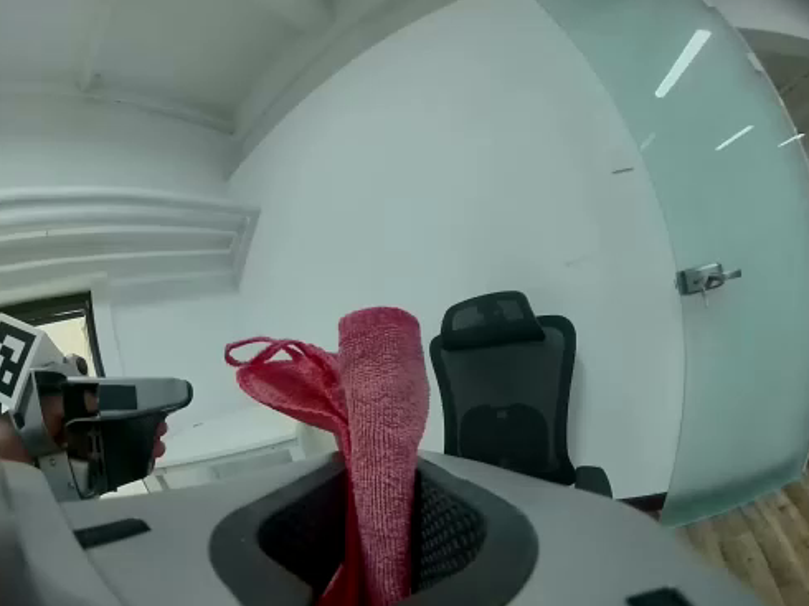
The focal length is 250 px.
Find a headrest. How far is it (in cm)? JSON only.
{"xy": [501, 317], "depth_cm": 77.9}
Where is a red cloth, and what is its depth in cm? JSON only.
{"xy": [364, 393], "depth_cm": 8.2}
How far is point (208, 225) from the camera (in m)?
1.485
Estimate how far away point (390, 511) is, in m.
0.075
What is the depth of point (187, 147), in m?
1.441
